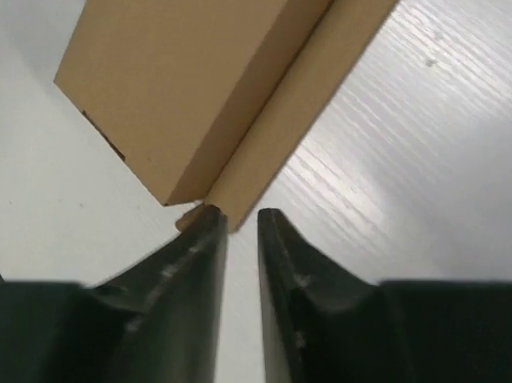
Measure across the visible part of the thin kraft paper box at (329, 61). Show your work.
Actual size ≈ 2.7 cm
Edges: (306, 45), (346, 73)
Size in the image = sqrt((346 - 306)^2 + (73 - 45)^2) = 49 px
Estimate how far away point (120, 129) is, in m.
0.263
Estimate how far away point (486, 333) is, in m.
0.032
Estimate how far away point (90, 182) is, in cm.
32.6
